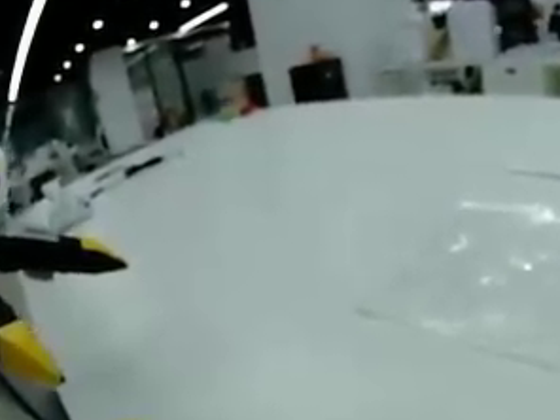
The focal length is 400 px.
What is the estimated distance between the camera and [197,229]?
0.595 metres

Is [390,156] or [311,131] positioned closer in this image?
[390,156]

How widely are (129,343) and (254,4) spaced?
3.232 meters

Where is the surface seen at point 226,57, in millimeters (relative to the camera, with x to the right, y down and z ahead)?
(-800, -2010, 5085)

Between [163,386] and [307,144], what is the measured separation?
0.709m

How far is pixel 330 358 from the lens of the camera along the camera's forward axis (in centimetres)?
27.4

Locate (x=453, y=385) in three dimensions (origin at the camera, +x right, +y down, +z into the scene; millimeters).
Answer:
(104, 110, 216)

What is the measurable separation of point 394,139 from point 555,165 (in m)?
0.360

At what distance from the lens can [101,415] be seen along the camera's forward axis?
279 millimetres

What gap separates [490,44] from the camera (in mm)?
2082

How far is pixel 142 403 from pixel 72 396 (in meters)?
0.091

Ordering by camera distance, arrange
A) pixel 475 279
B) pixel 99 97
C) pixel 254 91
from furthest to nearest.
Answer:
1. pixel 99 97
2. pixel 254 91
3. pixel 475 279

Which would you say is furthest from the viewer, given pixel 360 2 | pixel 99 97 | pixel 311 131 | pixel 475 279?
pixel 99 97

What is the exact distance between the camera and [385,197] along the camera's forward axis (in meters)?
0.516

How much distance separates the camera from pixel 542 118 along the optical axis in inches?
28.27

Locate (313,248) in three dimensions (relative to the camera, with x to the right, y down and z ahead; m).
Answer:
(0.036, 0.043, 0.438)

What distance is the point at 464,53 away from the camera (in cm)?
220.7

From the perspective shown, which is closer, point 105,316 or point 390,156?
point 105,316

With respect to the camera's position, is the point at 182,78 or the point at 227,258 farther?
the point at 182,78

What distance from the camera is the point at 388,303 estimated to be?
313mm

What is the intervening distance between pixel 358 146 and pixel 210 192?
12.04 inches

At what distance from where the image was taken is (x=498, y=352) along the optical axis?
0.736ft

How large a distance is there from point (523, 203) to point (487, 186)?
73mm
